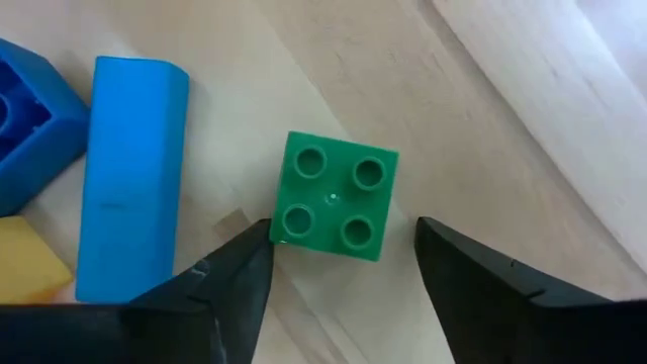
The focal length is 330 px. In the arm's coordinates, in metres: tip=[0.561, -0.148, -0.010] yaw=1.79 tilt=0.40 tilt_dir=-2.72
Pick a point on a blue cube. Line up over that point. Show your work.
Blue cube: pixel (29, 115)
Spot straight below the gripper: (354, 235)
Error right in the image ≈ -0.088 m
Error up in the image ≈ 0.035 m
Image right, in the arm's axes = (cos(yaw), sin(yaw)) = (cos(1.79), sin(1.79)) = (-0.217, 0.976)
Image up, in the arm's axes = (-sin(yaw), cos(yaw)) = (-0.976, -0.217)
Move = error right * image right + error up * image up = -0.088 * (-0.217, 0.976) + 0.035 * (-0.976, -0.217) = (-0.015, -0.093) m
Goal = tip + move = (0.561, -0.148) + (-0.015, -0.093) = (0.546, -0.241) m
Distance to move = sqrt((-0.015)^2 + (-0.093)^2) = 0.094 m
Lined up to begin with (within 0.02 m)? 0.094 >= 0.02, so no
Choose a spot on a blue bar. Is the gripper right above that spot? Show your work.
Blue bar: pixel (132, 177)
Spot straight below the gripper: (354, 235)
Error right in the image ≈ -0.059 m
Error up in the image ≈ 0.018 m
Image right, in the arm's axes = (cos(yaw), sin(yaw)) = (cos(1.79), sin(1.79)) = (-0.217, 0.976)
Image up, in the arm's axes = (-sin(yaw), cos(yaw)) = (-0.976, -0.217)
Move = error right * image right + error up * image up = -0.059 * (-0.217, 0.976) + 0.018 * (-0.976, -0.217) = (-0.005, -0.061) m
Goal = tip + move = (0.561, -0.148) + (-0.005, -0.061) = (0.556, -0.209) m
Distance to move = sqrt((-0.005)^2 + (-0.061)^2) = 0.061 m
Lined up (within 0.02 m)? 0.061 >= 0.02, so no
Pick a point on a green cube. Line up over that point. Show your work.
Green cube: pixel (337, 195)
Spot straight below the gripper: (354, 235)
Error right in the image ≈ -0.004 m
Error up in the image ≈ 0.013 m
Image right, in the arm's axes = (cos(yaw), sin(yaw)) = (cos(1.79), sin(1.79)) = (-0.217, 0.976)
Image up, in the arm's axes = (-sin(yaw), cos(yaw)) = (-0.976, -0.217)
Move = error right * image right + error up * image up = -0.004 * (-0.217, 0.976) + 0.013 * (-0.976, -0.217) = (-0.012, -0.007) m
Goal = tip + move = (0.561, -0.148) + (-0.012, -0.007) = (0.549, -0.155) m
Distance to move = sqrt((-0.012)^2 + (-0.007)^2) = 0.014 m
Lined up to begin with (within 0.02 m)? 0.014 < 0.02, so yes
